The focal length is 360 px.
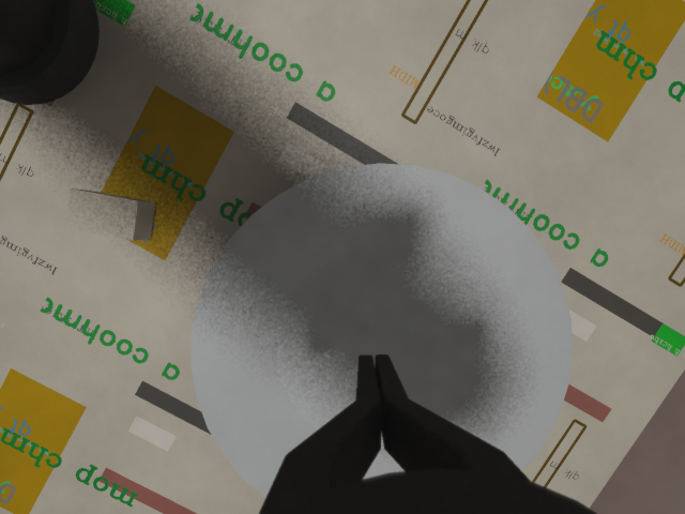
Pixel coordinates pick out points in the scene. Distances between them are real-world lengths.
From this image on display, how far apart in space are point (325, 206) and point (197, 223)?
0.274 feet

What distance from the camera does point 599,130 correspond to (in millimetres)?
226

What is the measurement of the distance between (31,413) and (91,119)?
0.644 feet

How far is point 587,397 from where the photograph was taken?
24.4 cm

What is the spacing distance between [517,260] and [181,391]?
0.232 m

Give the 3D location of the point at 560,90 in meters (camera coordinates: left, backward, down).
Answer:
(-0.135, -0.223, -0.103)

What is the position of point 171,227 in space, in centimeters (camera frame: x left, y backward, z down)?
(10.8, -22.8, -1.9)

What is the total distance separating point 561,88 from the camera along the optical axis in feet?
0.733

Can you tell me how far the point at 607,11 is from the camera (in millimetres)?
219

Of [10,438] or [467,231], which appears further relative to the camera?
[10,438]

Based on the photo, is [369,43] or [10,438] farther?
[10,438]

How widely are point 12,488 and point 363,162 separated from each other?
12.65 inches

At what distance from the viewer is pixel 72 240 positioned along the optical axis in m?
0.228

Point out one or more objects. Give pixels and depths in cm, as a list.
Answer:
- plate (375, 293): 23.0 cm
- block (109, 214): 20.7 cm

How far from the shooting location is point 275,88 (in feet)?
0.723

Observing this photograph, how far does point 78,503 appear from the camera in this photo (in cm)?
24.6

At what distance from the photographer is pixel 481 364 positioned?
0.775 feet
